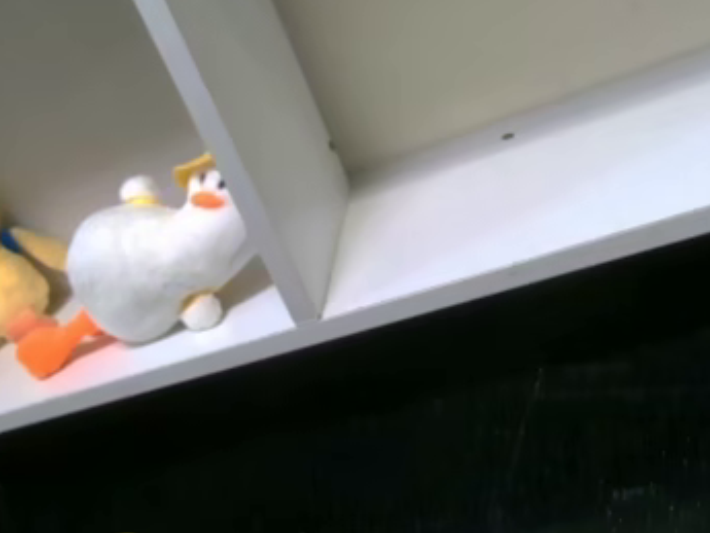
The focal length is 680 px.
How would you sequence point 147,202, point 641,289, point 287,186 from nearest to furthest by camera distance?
point 287,186 < point 147,202 < point 641,289

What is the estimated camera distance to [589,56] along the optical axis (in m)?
0.44

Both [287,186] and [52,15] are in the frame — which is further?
[52,15]

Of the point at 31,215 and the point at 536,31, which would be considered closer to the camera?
the point at 536,31

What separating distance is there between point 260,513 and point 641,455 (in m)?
0.19

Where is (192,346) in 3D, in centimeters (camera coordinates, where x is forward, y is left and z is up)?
(34.4, 8.4, -4.1)

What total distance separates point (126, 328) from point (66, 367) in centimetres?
5.2

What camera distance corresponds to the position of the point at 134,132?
451mm

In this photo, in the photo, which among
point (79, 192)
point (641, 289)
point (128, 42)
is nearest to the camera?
point (641, 289)

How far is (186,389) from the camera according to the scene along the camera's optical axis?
494 millimetres

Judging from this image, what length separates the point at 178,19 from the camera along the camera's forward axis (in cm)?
26.5

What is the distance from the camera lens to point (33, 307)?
450mm

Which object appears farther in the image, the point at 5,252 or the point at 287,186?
the point at 5,252

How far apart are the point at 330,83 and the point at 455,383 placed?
0.22 meters

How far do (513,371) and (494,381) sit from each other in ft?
0.04

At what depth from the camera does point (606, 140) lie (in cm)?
37.5

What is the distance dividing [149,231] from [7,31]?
197mm

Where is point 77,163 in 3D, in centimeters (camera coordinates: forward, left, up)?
(46.4, 19.4, 7.2)

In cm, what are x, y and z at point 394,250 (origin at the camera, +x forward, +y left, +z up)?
(35.6, -2.0, 0.8)

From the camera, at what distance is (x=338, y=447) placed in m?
0.38

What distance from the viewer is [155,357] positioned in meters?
0.35

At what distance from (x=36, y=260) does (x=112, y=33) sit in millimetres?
168

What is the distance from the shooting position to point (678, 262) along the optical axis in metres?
0.41
